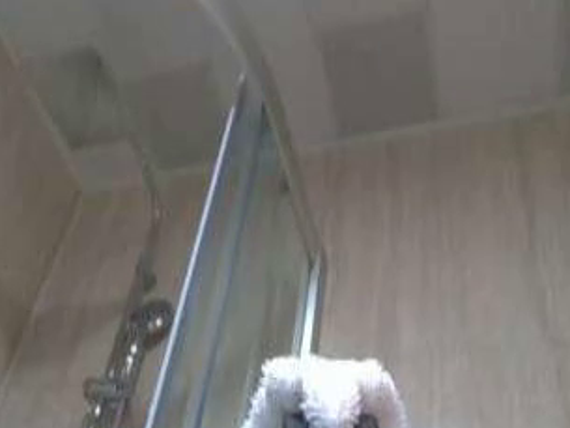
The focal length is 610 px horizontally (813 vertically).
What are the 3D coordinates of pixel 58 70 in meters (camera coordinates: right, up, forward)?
(-0.528, 0.252, 1.433)

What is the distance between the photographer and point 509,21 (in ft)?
4.96

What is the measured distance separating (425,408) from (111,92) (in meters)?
0.92

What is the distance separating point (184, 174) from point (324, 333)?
70.6cm

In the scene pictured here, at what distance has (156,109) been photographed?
5.927ft

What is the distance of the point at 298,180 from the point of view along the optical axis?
1.41 m

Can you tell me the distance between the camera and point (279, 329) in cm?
132.9

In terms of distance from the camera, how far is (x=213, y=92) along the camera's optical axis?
174.3 centimetres

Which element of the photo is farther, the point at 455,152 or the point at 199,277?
the point at 455,152

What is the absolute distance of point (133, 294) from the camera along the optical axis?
168.3 centimetres

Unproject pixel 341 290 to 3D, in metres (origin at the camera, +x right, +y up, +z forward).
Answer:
(0.137, -0.141, 1.482)

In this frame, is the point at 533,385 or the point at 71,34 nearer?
the point at 533,385

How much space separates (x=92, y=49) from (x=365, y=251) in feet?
2.46

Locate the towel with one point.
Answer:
[326, 397]

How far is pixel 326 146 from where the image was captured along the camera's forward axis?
1.80m

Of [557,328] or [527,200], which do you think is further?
[527,200]

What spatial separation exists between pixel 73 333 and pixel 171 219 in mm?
364

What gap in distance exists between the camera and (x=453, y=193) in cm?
155.7
